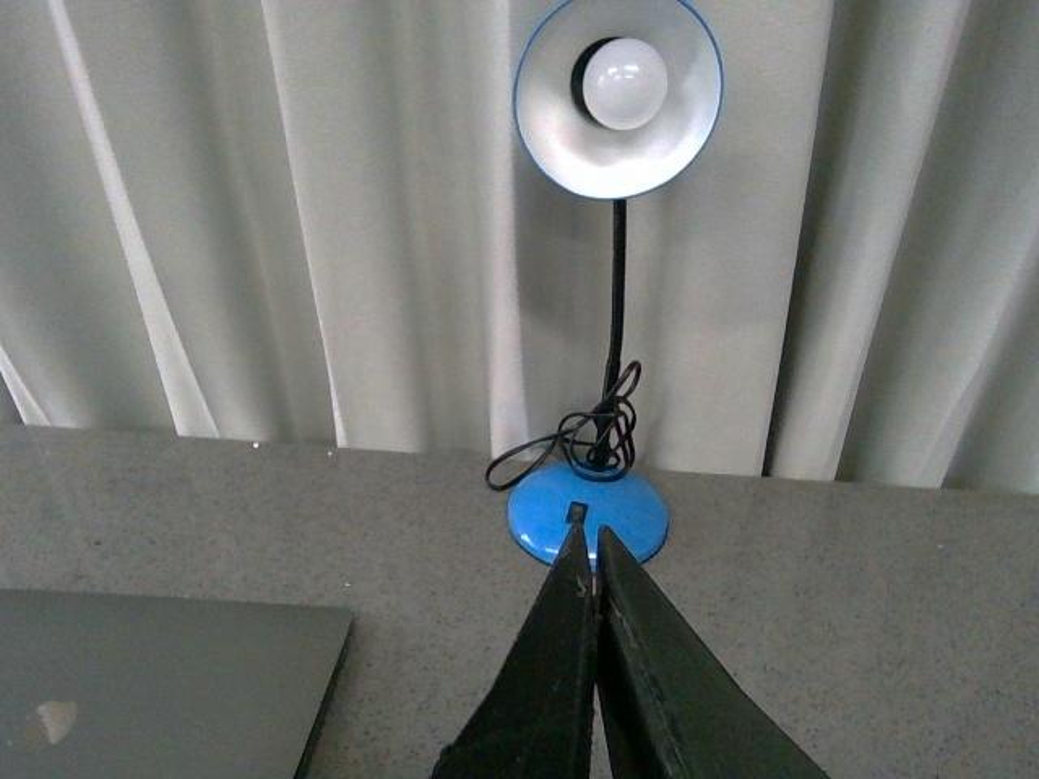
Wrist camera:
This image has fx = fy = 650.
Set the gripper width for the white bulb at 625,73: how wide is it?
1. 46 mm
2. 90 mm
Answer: 1
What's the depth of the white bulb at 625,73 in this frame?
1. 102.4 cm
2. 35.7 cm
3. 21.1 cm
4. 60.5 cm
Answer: 2
